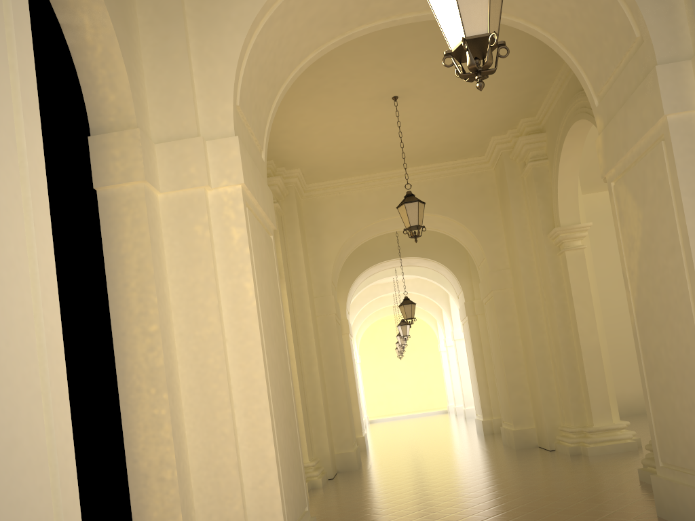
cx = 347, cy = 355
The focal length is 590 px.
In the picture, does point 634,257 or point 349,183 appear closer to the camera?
point 634,257

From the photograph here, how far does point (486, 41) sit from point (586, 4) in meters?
2.98

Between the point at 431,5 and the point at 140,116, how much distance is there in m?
2.63

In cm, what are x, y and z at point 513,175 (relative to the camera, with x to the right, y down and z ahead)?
(349, -378, 1248)

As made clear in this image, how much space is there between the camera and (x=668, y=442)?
5727 millimetres

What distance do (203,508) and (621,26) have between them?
5.57 m

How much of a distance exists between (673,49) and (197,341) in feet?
15.3

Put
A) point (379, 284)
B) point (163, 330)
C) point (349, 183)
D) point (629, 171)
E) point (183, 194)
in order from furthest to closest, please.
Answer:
point (379, 284), point (349, 183), point (629, 171), point (183, 194), point (163, 330)

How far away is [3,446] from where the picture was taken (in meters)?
1.57

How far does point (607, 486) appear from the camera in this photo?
7.91m

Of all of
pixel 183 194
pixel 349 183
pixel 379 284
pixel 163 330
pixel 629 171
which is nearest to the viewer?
pixel 163 330

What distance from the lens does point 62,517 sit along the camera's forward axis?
1801 millimetres

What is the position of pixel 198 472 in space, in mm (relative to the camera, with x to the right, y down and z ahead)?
(-1231, 969, 4912)

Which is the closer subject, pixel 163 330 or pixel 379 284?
pixel 163 330

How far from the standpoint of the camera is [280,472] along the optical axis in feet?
16.8

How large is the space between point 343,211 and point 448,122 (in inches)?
130

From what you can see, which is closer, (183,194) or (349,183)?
(183,194)

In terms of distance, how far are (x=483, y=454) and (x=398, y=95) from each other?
24.6 feet

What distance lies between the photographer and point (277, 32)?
18.7 ft

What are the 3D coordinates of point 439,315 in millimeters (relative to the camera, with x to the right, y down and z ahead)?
(4763, -2082, 30783)

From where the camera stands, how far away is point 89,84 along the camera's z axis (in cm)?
479

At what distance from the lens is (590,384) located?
36.2 ft

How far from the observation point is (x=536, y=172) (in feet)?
38.3
